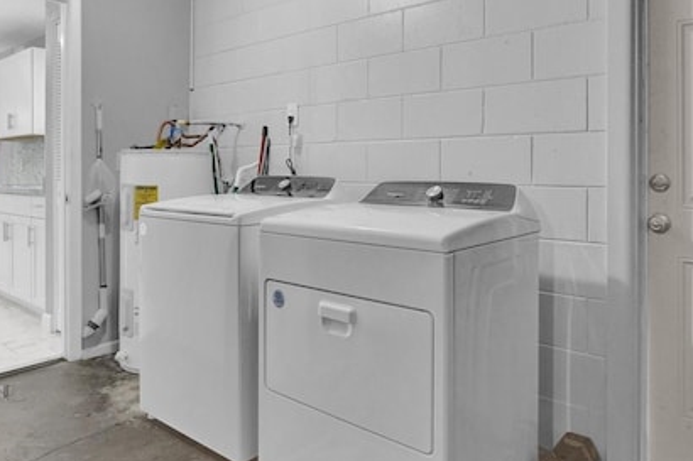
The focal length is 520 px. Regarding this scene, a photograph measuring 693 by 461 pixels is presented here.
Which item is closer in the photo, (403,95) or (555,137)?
(555,137)

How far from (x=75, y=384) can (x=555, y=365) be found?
2.20 meters

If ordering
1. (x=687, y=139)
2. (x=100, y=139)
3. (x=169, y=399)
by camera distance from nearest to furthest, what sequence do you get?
(x=687, y=139), (x=169, y=399), (x=100, y=139)

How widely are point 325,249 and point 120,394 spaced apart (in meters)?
1.56

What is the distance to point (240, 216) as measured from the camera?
5.96ft

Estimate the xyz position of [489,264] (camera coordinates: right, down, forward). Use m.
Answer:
(0.40, 0.09, 1.48)

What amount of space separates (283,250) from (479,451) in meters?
0.80

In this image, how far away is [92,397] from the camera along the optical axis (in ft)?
8.06

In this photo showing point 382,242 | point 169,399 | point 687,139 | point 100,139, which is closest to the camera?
point 382,242

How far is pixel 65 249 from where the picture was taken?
2.85 metres

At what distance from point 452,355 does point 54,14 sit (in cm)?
298

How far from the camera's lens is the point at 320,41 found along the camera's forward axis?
101 inches

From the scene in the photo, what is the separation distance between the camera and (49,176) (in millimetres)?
3262

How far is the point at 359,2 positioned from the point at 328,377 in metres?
1.73

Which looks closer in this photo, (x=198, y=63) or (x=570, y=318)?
(x=570, y=318)

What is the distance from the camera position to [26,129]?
13.7 ft

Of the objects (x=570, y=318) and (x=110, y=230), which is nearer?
(x=570, y=318)

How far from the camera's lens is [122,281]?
9.22 ft

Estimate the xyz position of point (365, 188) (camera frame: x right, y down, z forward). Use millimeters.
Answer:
(90, -207, 2460)

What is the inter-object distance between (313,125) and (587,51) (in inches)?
52.0

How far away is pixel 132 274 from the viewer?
109 inches

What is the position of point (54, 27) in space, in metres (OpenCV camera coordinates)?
(-1.73, -1.21, 2.94)

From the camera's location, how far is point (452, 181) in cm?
213
